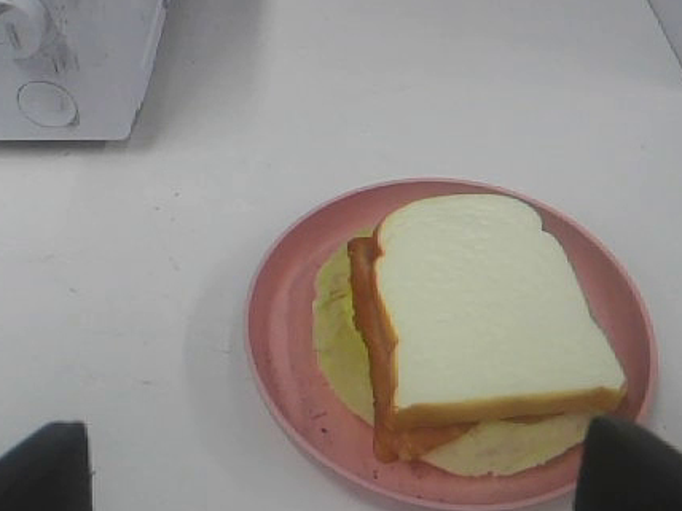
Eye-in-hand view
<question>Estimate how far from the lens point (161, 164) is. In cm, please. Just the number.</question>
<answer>53.3</answer>
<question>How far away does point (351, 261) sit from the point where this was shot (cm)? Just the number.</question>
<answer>42.2</answer>
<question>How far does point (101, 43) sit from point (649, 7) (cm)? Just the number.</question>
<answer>44.8</answer>
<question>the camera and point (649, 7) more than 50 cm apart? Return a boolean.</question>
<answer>true</answer>
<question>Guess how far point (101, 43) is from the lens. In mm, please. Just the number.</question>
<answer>470</answer>
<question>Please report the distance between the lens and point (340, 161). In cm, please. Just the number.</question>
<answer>53.6</answer>
